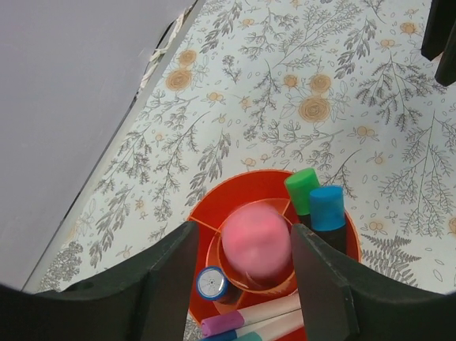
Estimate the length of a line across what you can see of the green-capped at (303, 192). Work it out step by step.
Real span ~ 2.4 cm
Opposite edges: (291, 197), (319, 186)
Apparent span = sqrt((319 - 291)**2 + (197 - 186)**2) = 30 px
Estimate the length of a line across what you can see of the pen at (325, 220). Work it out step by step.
Real span ~ 2.6 cm
Opposite edges: (311, 221), (344, 219)
Apparent span = sqrt((344 - 311)**2 + (221 - 219)**2) = 33 px
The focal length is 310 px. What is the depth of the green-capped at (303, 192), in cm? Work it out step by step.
Distance from the camera = focal length * real span / apparent span = 310 * 2.4 / 30 = 24.8 cm
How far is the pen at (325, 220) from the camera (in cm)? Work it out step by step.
Distance from the camera = focal length * real span / apparent span = 310 * 2.6 / 33 = 24.4 cm
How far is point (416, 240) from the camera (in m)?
0.32
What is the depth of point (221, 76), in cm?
43.9
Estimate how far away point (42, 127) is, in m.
0.36
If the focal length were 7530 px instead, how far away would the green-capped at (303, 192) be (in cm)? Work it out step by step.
Distance from the camera = focal length * real span / apparent span = 7530 * 2.4 / 30 = 602.4 cm
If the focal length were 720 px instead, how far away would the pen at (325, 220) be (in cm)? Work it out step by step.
Distance from the camera = focal length * real span / apparent span = 720 * 2.6 / 33 = 56.7 cm
